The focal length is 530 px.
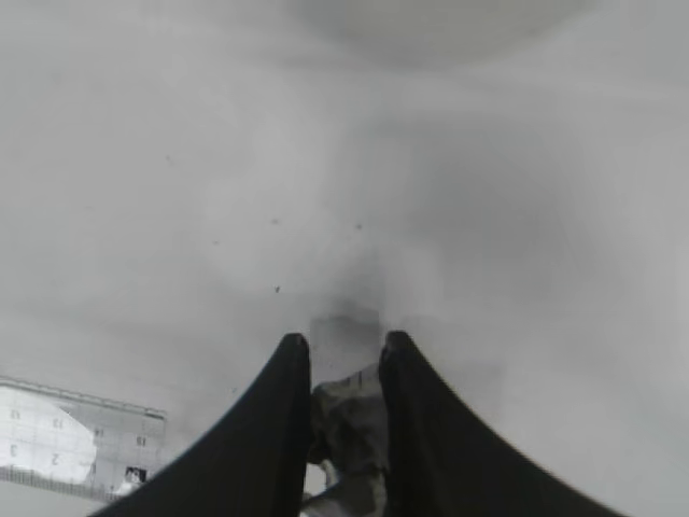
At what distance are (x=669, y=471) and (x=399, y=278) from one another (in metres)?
0.09

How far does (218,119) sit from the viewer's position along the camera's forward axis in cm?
11.1

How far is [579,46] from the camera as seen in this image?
0.346 feet

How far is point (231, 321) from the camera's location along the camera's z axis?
0.417 ft

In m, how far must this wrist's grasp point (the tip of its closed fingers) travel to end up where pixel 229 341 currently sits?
0.03

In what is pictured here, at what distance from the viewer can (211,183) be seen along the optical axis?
116 mm

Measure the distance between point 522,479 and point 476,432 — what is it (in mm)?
13

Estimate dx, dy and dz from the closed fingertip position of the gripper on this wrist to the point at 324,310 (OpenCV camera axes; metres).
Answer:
(-0.004, -0.008, 0.005)

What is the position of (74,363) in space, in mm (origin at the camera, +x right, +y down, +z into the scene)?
(-66, 31, 131)

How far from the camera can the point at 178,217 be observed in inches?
4.67

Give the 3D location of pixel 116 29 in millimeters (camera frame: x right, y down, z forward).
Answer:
(-46, -41, 106)

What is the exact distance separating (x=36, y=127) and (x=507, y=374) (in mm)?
121

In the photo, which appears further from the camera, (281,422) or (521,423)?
(521,423)

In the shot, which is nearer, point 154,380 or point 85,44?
point 85,44

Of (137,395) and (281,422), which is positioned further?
(137,395)

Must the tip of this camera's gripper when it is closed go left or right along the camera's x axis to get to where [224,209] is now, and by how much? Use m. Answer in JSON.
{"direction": "left", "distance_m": 0.026}

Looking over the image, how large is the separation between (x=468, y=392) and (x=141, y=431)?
0.275 feet

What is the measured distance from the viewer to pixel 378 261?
121 mm

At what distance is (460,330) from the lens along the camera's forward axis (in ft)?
0.42

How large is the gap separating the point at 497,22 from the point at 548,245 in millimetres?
49

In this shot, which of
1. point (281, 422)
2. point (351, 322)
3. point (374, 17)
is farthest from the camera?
point (351, 322)

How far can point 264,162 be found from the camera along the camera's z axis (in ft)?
0.38

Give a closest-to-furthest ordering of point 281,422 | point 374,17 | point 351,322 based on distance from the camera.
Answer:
point 281,422 → point 374,17 → point 351,322

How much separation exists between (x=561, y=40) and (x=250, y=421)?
0.300ft

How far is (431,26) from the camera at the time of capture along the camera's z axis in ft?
0.34

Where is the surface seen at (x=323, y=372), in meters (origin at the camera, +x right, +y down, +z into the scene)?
(-0.006, 0.033, 0.131)

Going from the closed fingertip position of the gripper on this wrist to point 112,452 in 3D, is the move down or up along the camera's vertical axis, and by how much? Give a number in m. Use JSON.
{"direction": "down", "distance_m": 0.031}
